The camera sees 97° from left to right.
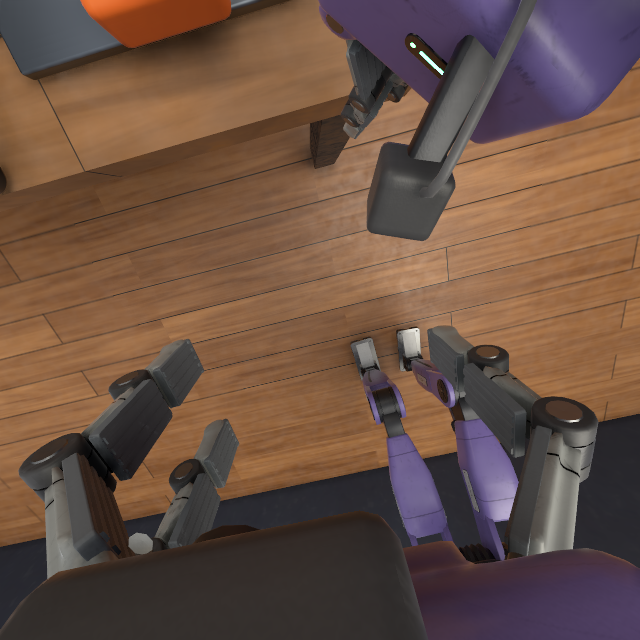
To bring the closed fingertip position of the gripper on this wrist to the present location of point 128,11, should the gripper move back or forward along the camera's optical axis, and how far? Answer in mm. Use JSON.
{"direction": "forward", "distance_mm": 30}

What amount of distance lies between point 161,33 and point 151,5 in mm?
29

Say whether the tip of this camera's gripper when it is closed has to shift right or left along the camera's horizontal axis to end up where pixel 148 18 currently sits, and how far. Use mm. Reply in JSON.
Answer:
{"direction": "left", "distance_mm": 117}

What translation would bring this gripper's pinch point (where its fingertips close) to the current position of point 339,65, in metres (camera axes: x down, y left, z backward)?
(-0.264, -0.018, -0.106)

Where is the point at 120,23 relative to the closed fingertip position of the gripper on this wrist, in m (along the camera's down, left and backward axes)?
(-0.229, 0.135, -0.037)

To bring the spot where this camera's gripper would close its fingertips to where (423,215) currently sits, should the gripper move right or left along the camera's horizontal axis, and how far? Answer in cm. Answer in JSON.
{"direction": "right", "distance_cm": 3.5}

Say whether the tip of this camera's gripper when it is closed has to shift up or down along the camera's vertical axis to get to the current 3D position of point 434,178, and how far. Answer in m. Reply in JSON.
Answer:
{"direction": "up", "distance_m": 0.073}

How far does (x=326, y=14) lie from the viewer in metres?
0.104

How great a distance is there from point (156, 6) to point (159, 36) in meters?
0.031

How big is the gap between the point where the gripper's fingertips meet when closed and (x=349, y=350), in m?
1.118

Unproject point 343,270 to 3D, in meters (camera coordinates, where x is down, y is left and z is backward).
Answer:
(-0.198, -0.094, -1.119)

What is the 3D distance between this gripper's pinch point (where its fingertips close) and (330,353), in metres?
1.115

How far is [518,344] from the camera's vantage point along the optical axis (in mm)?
1277

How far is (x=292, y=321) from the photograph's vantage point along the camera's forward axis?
119.4cm

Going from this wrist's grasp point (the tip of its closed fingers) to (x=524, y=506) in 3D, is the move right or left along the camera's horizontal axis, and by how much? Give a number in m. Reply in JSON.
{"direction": "right", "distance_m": 0.046}

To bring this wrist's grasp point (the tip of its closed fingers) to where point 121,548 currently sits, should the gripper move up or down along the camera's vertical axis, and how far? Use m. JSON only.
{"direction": "down", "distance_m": 0.020}

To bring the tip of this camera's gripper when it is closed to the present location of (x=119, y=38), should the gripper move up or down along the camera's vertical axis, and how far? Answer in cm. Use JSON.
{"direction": "up", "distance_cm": 23.3}

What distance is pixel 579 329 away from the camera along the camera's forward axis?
4.130 feet

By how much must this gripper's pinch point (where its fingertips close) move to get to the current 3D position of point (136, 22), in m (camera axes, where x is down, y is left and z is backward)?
(-0.233, 0.126, -0.040)

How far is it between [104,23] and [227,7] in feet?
0.273
